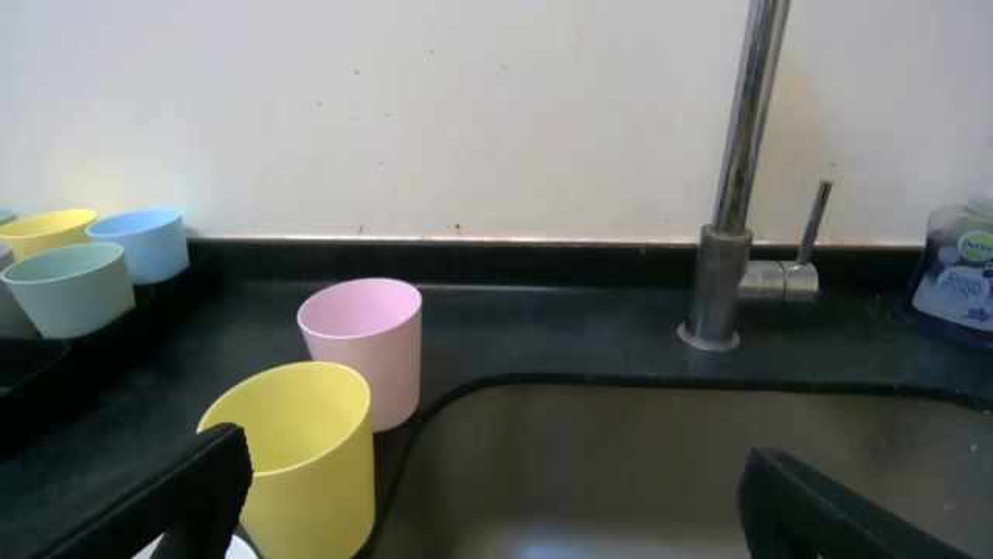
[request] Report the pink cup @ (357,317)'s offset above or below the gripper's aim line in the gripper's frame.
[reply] Move the gripper 4.3 in down.
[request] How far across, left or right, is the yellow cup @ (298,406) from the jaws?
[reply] It comes to 4.2 in left.
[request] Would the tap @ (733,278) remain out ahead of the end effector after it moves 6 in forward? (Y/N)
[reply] Y
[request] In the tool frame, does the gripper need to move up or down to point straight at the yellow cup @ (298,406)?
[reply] It's down in the gripper's frame.
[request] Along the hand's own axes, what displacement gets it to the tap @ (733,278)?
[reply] Shift 6.8 in right, 3.9 in down and 10.6 in forward.
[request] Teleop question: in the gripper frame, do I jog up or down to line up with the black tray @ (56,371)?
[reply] It's down in the gripper's frame.
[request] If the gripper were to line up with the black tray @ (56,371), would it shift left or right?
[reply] Left, no doubt.
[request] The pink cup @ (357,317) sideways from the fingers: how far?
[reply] It's 3.9 in left.
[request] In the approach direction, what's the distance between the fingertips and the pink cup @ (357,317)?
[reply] The pink cup @ (357,317) is 9.0 in ahead.
